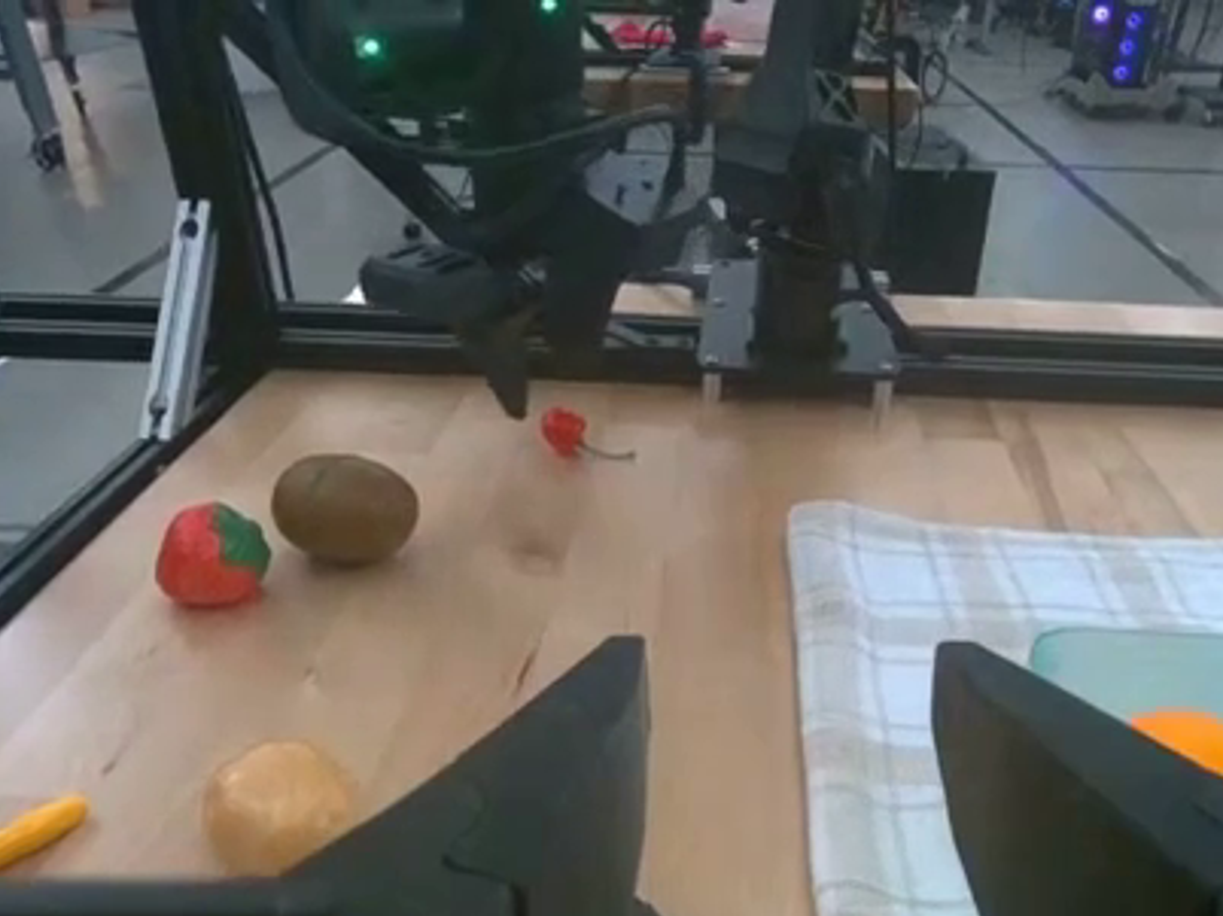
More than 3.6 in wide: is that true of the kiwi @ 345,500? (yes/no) no
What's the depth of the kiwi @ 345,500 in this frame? It's 439 mm away.
